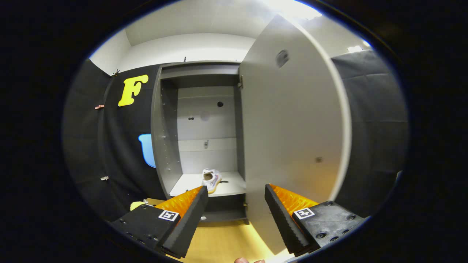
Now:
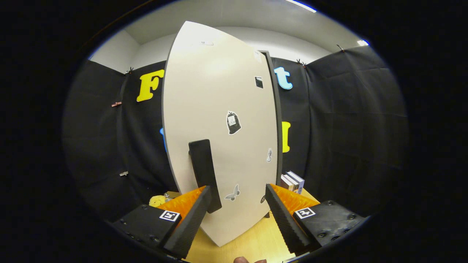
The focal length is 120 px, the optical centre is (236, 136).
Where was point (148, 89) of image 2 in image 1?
[130, 94]
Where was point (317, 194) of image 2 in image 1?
hidden
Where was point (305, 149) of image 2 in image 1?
hidden
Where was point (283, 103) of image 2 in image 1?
hidden
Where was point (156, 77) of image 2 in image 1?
[139, 82]
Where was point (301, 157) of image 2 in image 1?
hidden
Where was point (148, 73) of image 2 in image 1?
[132, 77]
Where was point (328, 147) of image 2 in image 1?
hidden
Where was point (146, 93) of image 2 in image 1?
[128, 98]
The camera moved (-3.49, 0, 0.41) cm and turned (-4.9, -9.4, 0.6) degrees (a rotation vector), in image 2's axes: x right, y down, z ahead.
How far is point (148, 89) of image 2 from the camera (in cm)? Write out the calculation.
Same point in image 1: (130, 94)
Lens distortion: too large to triangulate
Depth ≈ 74.9 cm
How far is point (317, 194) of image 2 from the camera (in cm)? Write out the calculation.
Same point in image 1: hidden, so can't triangulate
Depth ≈ 90.2 cm
